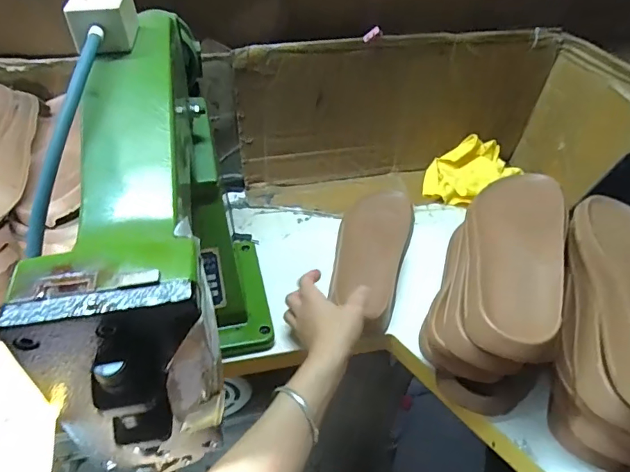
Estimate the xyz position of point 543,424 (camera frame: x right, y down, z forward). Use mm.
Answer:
(249, 207, 510)

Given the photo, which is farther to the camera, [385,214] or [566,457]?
[385,214]

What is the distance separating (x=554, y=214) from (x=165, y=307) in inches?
19.17

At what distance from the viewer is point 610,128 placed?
67.0 centimetres

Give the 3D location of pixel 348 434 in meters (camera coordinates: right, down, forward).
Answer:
(0.076, 0.467, 1.065)

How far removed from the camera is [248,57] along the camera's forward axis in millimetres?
645

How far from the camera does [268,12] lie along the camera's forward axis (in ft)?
2.07

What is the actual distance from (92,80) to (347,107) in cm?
50.8

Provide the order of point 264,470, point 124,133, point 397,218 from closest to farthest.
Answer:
point 124,133 < point 264,470 < point 397,218

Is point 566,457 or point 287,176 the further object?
point 287,176

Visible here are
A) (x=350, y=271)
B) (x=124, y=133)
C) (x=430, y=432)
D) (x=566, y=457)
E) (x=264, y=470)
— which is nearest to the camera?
(x=124, y=133)

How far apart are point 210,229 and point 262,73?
0.28 meters

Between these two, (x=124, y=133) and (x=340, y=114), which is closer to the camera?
(x=124, y=133)

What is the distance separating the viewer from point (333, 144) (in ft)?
2.56

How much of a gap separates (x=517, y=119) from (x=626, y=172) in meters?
0.21

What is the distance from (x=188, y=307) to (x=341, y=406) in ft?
3.23

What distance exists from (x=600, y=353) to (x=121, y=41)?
48.1cm

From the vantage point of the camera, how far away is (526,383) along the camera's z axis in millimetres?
528

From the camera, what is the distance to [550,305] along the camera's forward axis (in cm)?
43.3

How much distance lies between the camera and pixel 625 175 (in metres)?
0.65

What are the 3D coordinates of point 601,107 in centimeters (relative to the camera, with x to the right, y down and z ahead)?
(41.2, -18.5, 67.8)

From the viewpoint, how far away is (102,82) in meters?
0.29

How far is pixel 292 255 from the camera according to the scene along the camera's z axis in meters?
0.68
